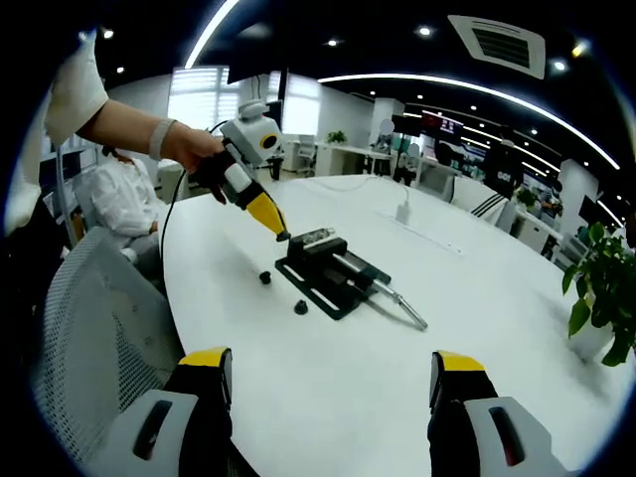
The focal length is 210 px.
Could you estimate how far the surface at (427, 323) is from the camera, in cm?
27.0
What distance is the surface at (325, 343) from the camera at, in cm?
23.0
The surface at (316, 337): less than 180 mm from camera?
No.
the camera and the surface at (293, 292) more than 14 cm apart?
Yes.
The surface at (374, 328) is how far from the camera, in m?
0.257
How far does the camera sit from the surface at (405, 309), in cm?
26.0
